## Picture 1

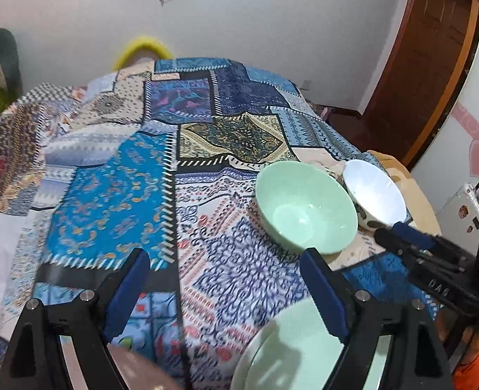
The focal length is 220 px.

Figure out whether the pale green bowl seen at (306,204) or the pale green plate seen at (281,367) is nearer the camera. Looks like the pale green plate.
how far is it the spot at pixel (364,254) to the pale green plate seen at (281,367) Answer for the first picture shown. It's about 186 mm.
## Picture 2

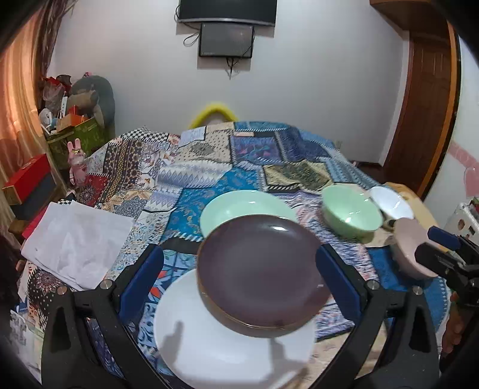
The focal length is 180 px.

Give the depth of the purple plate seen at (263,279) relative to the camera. Approximately 218 mm.
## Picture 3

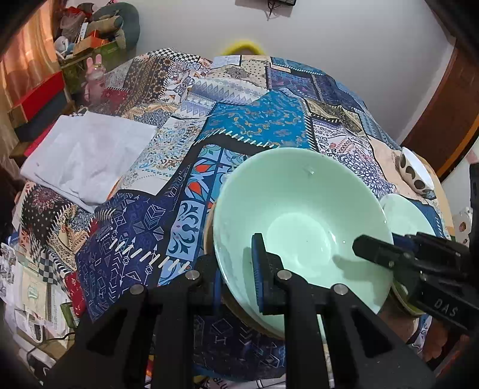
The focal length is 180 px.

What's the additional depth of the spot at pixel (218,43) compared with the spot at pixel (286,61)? The spot at pixel (218,43) is 389 mm farther back.
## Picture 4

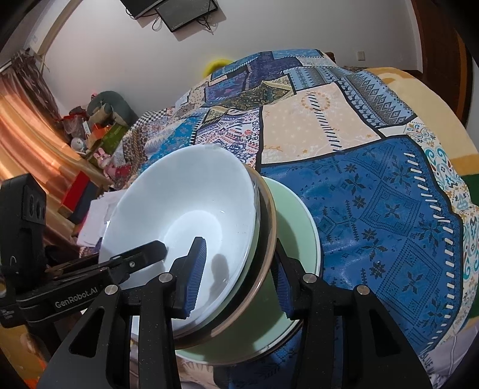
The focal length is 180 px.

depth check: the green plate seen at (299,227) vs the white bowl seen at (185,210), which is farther The white bowl lies farther out.
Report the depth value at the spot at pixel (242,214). It's about 121 mm away.
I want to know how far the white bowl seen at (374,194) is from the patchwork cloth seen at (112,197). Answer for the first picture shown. Just about 430 mm.
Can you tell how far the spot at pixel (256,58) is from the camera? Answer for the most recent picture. Estimated at 572 mm.
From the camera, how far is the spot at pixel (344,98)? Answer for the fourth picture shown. I'd estimate 244 mm.
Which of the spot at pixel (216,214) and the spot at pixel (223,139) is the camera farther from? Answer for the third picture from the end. The spot at pixel (223,139) is the farther one.
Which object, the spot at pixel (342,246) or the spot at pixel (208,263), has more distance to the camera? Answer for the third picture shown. The more distant is the spot at pixel (342,246).
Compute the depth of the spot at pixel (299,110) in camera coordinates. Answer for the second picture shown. The depth is 1424 mm.
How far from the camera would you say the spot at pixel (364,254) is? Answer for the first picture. About 257 mm.
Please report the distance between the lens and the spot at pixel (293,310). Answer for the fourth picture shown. 61 mm.
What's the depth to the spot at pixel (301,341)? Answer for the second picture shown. Around 154 mm.
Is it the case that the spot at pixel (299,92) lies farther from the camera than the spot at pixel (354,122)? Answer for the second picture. no
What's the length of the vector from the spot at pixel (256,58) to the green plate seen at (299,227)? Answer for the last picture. approx 726 mm
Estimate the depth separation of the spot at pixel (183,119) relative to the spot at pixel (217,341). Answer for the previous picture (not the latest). Around 276 mm, I think.
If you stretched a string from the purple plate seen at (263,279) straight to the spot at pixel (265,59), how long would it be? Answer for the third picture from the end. Around 1473 mm.
